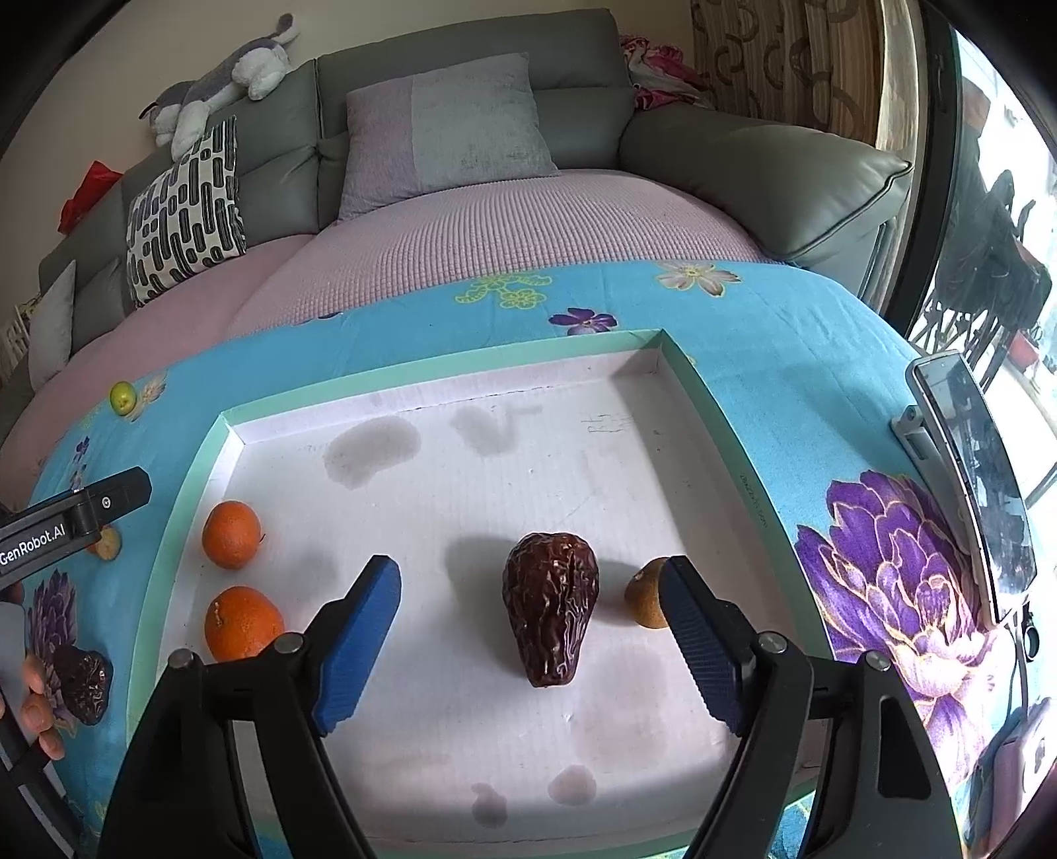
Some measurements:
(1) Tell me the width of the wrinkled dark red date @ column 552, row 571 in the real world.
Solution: approx. 29 mm
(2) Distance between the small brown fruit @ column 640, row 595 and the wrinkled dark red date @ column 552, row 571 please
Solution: approx. 32 mm
